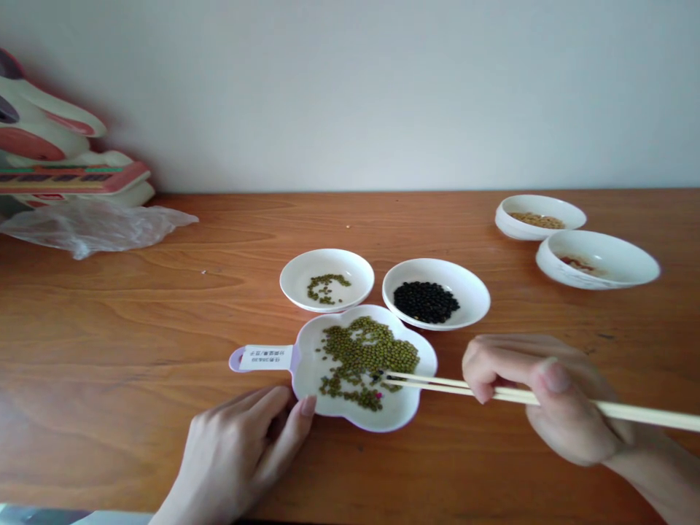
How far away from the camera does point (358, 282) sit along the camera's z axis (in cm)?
30.9

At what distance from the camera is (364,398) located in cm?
22.8

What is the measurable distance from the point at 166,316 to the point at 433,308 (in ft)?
1.183

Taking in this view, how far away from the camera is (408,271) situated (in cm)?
31.3

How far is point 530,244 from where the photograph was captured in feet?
1.310

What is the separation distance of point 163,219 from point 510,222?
60.0 cm

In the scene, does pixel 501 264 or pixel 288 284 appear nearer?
pixel 288 284

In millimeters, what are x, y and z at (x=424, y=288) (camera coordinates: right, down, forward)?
(101, 48, 316)

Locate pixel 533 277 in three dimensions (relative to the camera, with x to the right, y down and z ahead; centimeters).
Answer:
(27.1, 3.0, 35.2)

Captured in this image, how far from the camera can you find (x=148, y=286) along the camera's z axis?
33.3 centimetres

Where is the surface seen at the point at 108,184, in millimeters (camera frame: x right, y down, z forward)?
(-428, -184, 378)

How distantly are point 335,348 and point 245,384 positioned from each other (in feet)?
0.360

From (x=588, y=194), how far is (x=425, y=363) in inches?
21.43

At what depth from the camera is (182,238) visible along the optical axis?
407 millimetres

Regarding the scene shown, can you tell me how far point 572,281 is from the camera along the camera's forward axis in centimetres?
30.2

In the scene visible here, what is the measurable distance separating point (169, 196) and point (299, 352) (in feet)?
1.844

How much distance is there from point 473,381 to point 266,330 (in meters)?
0.234

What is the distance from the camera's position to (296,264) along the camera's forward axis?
0.297m

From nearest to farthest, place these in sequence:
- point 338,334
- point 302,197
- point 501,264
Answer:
point 338,334 → point 501,264 → point 302,197

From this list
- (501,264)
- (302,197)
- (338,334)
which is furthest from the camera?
(302,197)

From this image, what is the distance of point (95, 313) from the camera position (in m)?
0.301

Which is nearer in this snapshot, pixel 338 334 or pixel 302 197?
pixel 338 334
